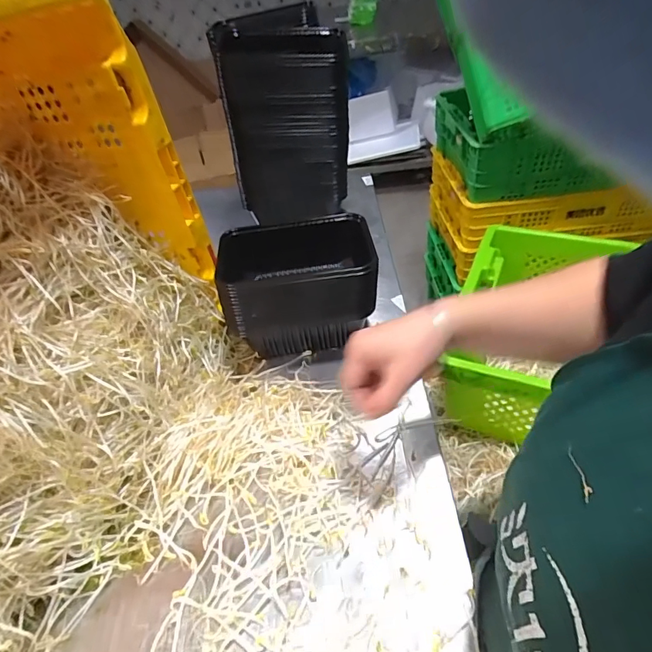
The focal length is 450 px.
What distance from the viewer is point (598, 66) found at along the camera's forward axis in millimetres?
820

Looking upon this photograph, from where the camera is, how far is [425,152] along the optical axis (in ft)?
8.195

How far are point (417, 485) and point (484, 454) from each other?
0.992ft

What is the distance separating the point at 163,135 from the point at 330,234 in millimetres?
222

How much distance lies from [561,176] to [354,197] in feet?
1.637

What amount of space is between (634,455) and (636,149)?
1.046 meters

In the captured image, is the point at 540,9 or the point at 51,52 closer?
the point at 51,52

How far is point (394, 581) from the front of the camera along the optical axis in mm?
376

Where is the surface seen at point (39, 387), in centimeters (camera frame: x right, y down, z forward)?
(-26.3, 5.6, 41.0)

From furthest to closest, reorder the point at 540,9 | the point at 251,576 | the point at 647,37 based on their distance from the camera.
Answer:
the point at 647,37 → the point at 540,9 → the point at 251,576

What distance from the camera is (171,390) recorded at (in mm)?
501

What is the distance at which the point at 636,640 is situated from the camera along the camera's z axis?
16.5 centimetres

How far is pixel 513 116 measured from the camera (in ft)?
2.848

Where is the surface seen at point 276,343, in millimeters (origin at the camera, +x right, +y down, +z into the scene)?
(-64, 23, 579)

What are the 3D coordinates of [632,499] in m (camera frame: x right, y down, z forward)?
(0.126, 0.071, 0.184)

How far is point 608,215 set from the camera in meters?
1.070

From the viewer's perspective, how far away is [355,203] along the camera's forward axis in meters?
0.845

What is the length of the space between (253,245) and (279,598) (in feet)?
1.285

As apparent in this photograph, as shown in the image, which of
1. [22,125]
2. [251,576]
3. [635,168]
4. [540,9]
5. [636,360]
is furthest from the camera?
[635,168]

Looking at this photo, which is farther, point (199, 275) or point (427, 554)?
point (199, 275)

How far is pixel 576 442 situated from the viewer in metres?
0.217

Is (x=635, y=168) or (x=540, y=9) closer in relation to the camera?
(x=540, y=9)

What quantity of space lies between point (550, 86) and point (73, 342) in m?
0.905
